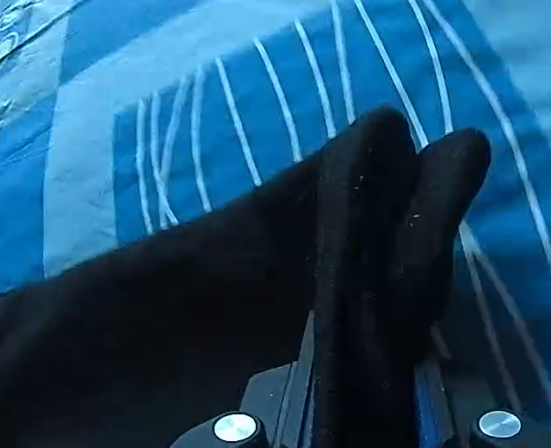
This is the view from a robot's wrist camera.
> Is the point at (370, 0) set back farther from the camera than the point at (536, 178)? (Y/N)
Y
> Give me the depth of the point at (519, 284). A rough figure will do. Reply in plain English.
The photo places the point at (519, 284) at a depth of 13 centimeters.
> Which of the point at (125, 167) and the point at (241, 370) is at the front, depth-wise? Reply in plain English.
In the comparison between the point at (125, 167) and the point at (241, 370), the closer to the camera is the point at (241, 370).
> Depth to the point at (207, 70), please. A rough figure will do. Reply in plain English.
The depth of the point at (207, 70) is 21 centimeters.
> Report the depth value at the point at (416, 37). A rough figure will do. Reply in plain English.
The camera is separated from the point at (416, 37) by 17 centimeters.
